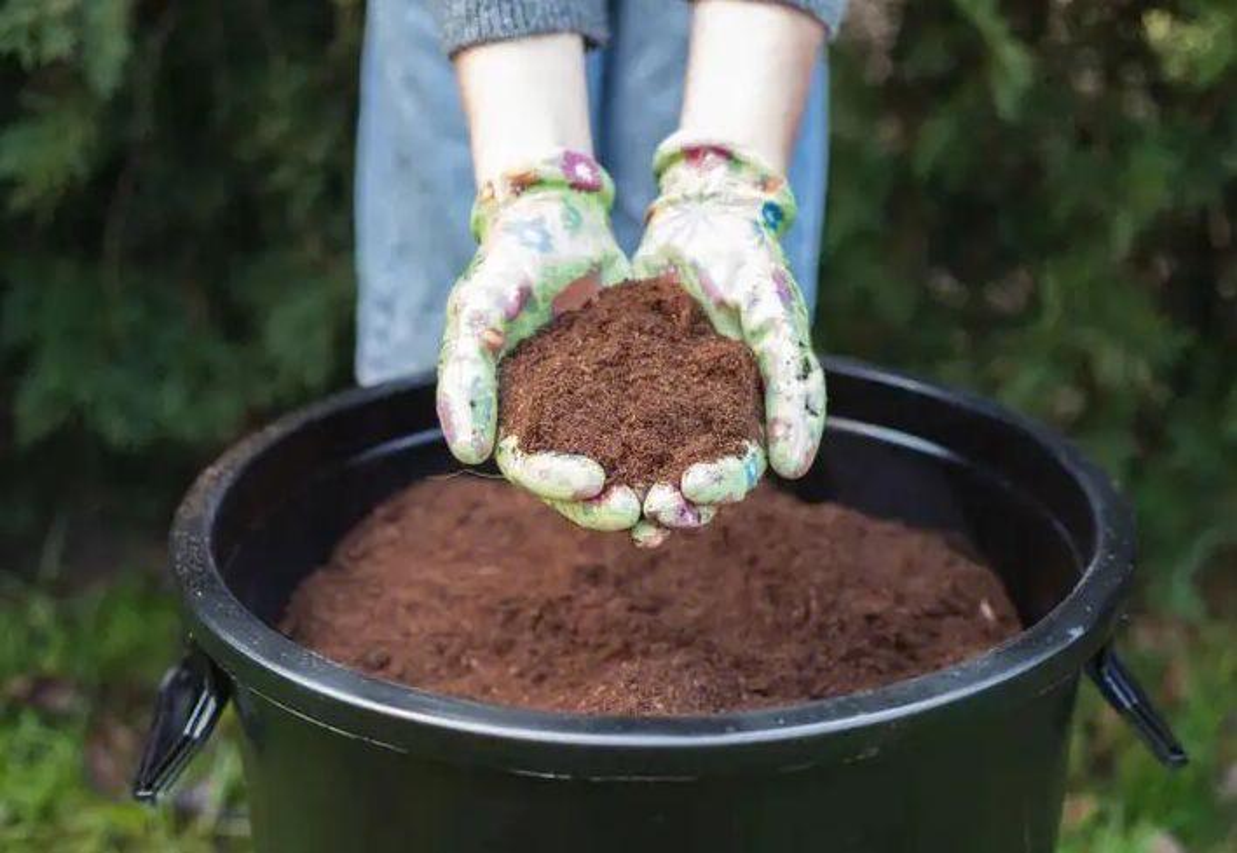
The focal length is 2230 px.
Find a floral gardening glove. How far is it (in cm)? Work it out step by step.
Location: (740, 306)
Edges: (719, 145), (747, 491)
Apparent span = √((747 - 719)² + (491 - 145)²) = 347 px
Actual span ≈ 17.2 cm
Distance from the camera = focal length · actual span / apparent span = 2230 · 17.2 / 347 = 110.5 cm
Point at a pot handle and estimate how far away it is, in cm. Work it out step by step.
Location: (180, 723)
Edges: (143, 801), (208, 658)
Apparent span = √((208 - 143)² + (801 - 658)²) = 157 px
Actual span ≈ 7.8 cm
Distance from the camera = focal length · actual span / apparent span = 2230 · 7.8 / 157 = 110.8 cm
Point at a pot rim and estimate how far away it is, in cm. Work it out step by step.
Location: (644, 735)
Edges: (191, 637), (1112, 616)
Apparent span = √((1112 - 191)² + (637 - 616)²) = 921 px
Actual span ≈ 41.1 cm
Distance from the camera = focal length · actual span / apparent span = 2230 · 41.1 / 921 = 99.5 cm
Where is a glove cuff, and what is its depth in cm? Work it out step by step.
Location: (721, 178)
Edges: (653, 156), (798, 206)
Apparent span = √((798 - 653)² + (206 - 156)²) = 153 px
Actual span ≈ 7.9 cm
Distance from the camera = focal length · actual span / apparent span = 2230 · 7.9 / 153 = 115.1 cm
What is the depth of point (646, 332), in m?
1.091
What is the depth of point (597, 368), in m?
1.074
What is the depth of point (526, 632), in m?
1.175
